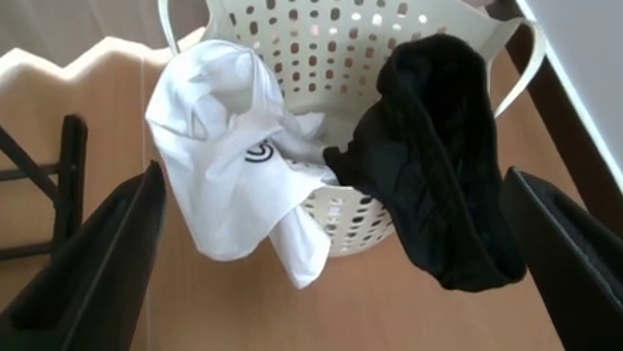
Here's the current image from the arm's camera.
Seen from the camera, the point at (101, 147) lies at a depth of 90.7 centimetres.
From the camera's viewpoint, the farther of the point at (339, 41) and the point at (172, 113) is the point at (339, 41).
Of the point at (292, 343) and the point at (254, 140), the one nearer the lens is the point at (254, 140).
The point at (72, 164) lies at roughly 85.5 centimetres from the camera.
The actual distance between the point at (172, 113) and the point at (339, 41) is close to 36.7 centimetres.
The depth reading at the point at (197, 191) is 52.9 centimetres.
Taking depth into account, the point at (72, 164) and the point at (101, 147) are 7.0 centimetres apart.
